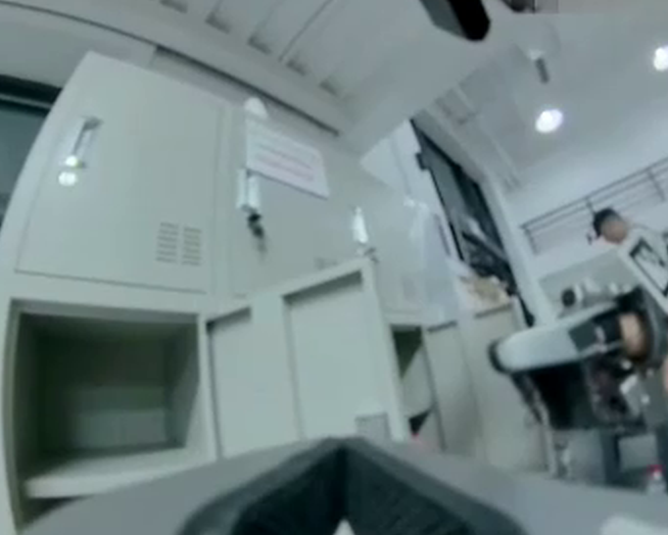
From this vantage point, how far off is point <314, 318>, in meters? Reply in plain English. From the lens, point <314, 318> is about 0.307 m away.
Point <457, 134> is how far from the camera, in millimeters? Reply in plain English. In camera coordinates, point <457, 134> has a depth of 4613 mm.
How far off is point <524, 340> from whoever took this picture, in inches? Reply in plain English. In this image, the depth of point <524, 340> is roughly 6.8 in.
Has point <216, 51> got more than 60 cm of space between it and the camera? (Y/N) Y
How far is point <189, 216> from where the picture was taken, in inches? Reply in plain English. The distance from the camera to point <189, 216> is 17.0 in.
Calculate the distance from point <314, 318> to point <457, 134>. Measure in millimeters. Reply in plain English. Taking depth into account, point <314, 318> and point <457, 134> are 5332 mm apart.
